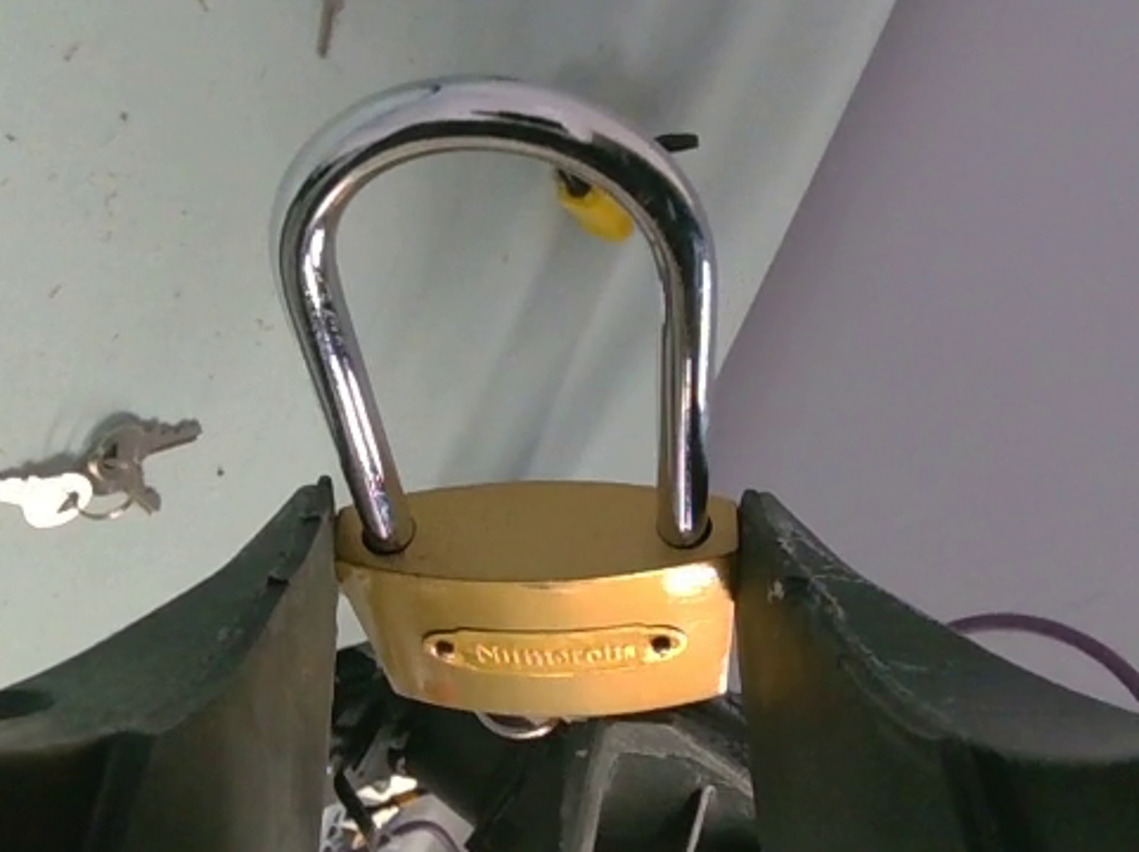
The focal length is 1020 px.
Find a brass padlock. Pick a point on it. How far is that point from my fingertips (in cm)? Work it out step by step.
Where the fingertips would meet: pixel (555, 520), depth ~ 14.9 cm
Brass padlock: pixel (541, 599), depth ~ 13.0 cm
Forward = object depth - fingertip depth = 13.0 - 14.9 = -1.9 cm
Right of the fingertips ~ -0.2 cm
Down from the fingertips ~ 0.8 cm
Distance = sqrt(forward**2 + right**2 + down**2) = sqrt((-1.9)**2 + (-0.2)**2 + 0.8**2) = 2.1 cm
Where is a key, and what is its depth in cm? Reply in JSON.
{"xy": [53, 495], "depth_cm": 29.3}
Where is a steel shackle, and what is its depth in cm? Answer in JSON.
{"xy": [479, 114], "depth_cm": 9.3}
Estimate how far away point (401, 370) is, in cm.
41.4
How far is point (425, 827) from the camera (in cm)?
63.2
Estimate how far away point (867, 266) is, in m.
0.772
